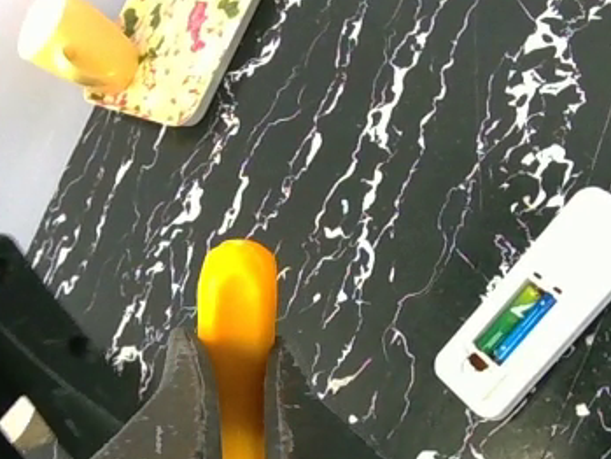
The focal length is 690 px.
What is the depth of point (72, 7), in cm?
65.4
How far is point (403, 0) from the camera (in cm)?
51.4
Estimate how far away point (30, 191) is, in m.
0.791
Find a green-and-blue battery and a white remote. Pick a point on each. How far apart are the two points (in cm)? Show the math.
Green-and-blue battery: at (536, 314), depth ≈ 35.5 cm
White remote: at (597, 242), depth ≈ 34.8 cm
Offset in the image plane ≈ 4.7 cm
Depth offset = 35.5 − 34.8 = 0.7 cm
Straight-line distance = √(offset in the image plane² + depth offset²) = √(4.7² + 0.7²) = 4.8 cm
